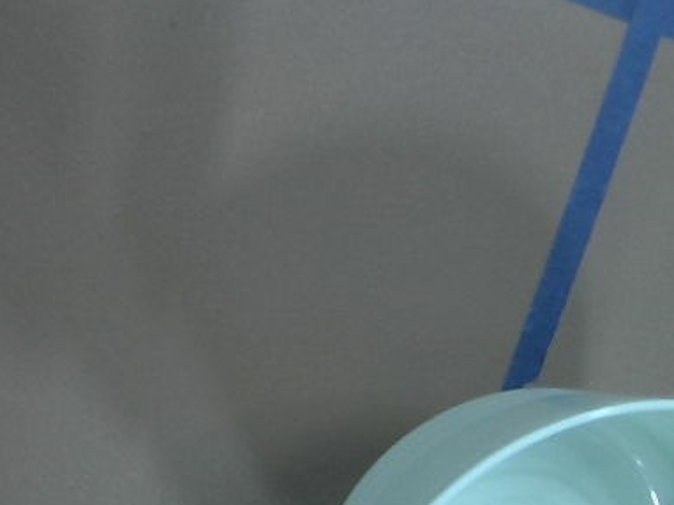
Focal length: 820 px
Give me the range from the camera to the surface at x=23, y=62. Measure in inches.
About 6.8 inches
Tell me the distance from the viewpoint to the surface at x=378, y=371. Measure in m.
About 0.212 metres
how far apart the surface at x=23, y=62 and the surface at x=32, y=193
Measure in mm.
About 28 millimetres
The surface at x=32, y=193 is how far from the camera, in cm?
About 17.9 centimetres
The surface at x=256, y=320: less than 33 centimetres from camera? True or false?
True
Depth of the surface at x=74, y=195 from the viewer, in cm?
About 18.2 centimetres
